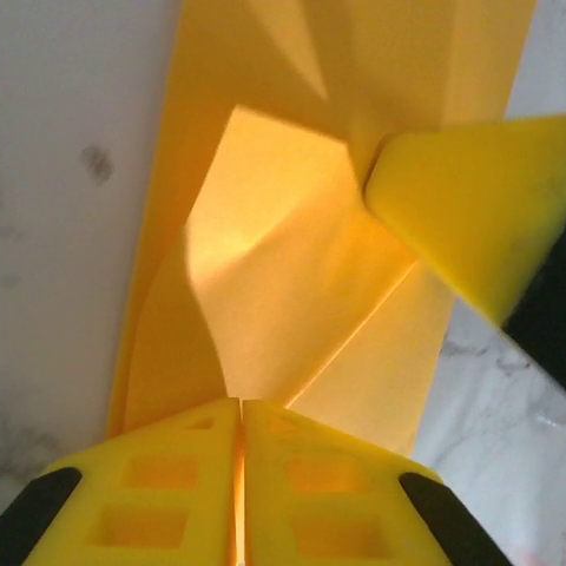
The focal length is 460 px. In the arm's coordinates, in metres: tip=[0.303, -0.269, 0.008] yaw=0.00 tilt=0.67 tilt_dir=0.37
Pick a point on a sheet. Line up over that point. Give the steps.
Sheet: pixel (283, 283)
Going straight down, the gripper lands at: (238, 424)
Gap right in the image ≈ 0.009 m
Gap up in the image ≈ 0.029 m
Image right, in the arm's axes = (cos(yaw), sin(yaw)) = (cos(0.00), sin(0.00)) = (1.000, 0.000)
Image up, in the arm's axes = (-sin(yaw), cos(yaw)) = (0.000, 1.000)
Move = gap right · image right + gap up · image up = 0.009 · (1.000, 0.000) + 0.029 · (0.000, 1.000) = (0.009, 0.029) m
New position = tip + move = (0.303, -0.269) + (0.009, 0.029) = (0.312, -0.240) m
Distance to move = √(0.009² + 0.029²) = 0.030 m
Lined up before the move (within 0.02 m)? 0.030 ≥ 0.02, so no
